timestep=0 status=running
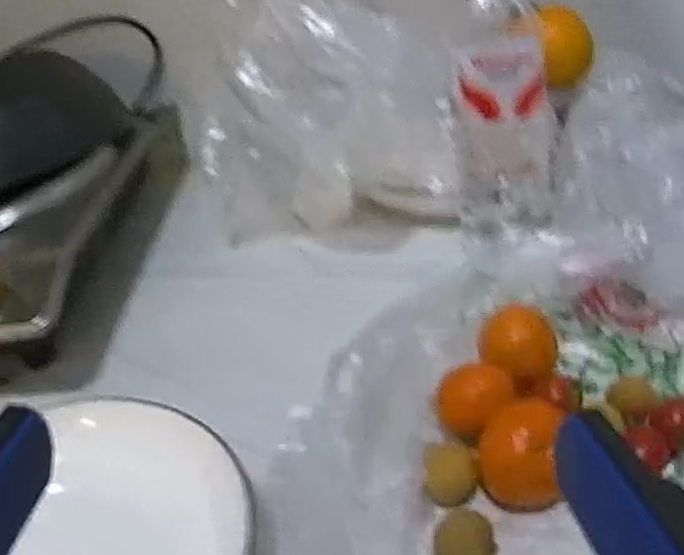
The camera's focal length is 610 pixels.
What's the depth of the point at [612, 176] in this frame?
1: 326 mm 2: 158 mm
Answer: 1
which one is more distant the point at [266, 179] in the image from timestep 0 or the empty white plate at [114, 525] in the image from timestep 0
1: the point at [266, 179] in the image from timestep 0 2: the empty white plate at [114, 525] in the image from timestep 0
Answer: 1
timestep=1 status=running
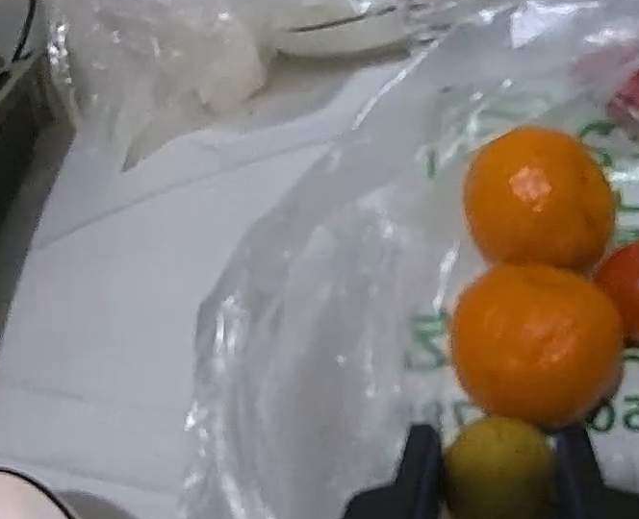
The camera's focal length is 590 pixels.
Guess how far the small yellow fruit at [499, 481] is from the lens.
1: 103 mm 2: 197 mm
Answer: 1
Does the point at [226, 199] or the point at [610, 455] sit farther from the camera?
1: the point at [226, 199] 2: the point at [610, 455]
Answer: 1
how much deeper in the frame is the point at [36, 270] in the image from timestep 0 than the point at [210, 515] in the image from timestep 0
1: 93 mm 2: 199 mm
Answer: 1
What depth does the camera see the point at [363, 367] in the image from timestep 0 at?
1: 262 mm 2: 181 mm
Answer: 1
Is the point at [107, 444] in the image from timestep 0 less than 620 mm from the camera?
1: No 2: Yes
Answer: 2
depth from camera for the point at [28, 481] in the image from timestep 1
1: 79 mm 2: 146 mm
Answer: 2
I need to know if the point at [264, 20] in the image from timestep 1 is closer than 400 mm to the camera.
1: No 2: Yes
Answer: 2
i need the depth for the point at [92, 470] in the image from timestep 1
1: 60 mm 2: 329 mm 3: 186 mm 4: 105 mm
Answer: 3
